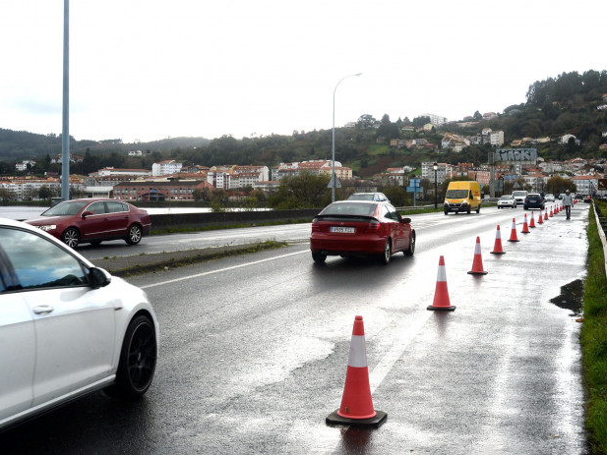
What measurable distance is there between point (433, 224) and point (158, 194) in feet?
171

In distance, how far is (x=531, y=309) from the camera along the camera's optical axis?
9.71 meters

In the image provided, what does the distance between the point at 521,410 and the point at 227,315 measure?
4.64m

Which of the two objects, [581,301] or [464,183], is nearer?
[581,301]

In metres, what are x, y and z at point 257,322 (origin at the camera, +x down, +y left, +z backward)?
(1.18, 0.57, -8.45)

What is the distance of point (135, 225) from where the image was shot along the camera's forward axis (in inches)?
861

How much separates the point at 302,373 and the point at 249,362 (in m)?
0.63

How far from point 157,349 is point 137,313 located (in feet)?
1.37

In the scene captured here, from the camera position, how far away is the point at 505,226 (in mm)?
31444

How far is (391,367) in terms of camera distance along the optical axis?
6.37 m

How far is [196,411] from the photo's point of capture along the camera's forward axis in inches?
198

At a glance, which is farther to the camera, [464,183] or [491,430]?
[464,183]

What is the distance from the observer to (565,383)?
5.75 meters

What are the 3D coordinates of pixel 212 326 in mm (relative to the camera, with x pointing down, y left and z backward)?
(1180, 1073, -8175)

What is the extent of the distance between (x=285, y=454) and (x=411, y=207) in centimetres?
6061

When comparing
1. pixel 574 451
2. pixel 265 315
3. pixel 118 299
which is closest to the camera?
pixel 574 451

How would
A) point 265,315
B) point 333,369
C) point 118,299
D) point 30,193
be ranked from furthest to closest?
point 30,193, point 265,315, point 333,369, point 118,299

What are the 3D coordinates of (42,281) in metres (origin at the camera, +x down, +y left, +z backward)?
(0.34, 1.64, -4.37)

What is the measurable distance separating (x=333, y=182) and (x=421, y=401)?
121 feet

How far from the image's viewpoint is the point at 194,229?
99.1ft

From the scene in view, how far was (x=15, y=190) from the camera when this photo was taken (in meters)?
62.7

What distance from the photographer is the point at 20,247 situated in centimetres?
432

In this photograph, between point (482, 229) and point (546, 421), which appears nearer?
point (546, 421)
